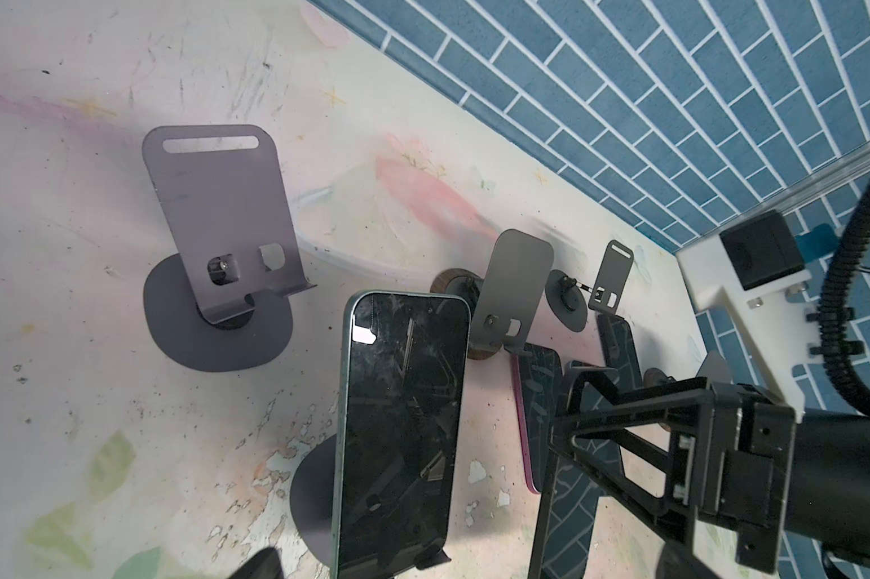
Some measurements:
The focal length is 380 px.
Q1. Alignment to the phone stand @ column 216, row 290, two components please: lateral and vertical.
(1) 13cm to the right, 2cm down (2) 13cm to the left, 2cm down (3) 13cm to the right, 2cm up (4) 13cm to the left, 2cm up
A1. 4

Q2. how much further does the gripper need to advance to be level with the phone stand @ column 216, row 290
(1) 13cm (2) 19cm
A2. 1

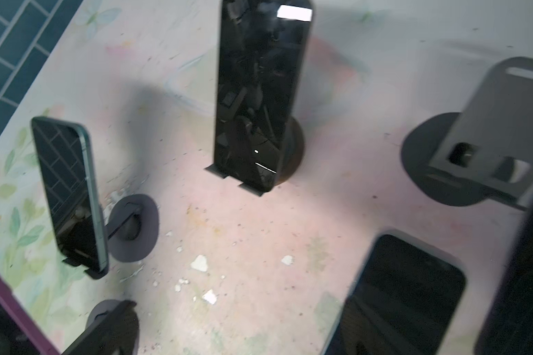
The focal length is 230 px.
Q3. Alignment to the phone stand @ column 479, row 154, two components please: lateral and vertical.
(1) 18cm to the left, 3cm down (2) 18cm to the left, 3cm up (3) 18cm to the right, 3cm down (4) 18cm to the right, 3cm up
A3. 4

Q4. how much further does the gripper need to advance to be level with the phone stand @ column 479, row 154
(1) 10cm (2) 7cm
A4. 1

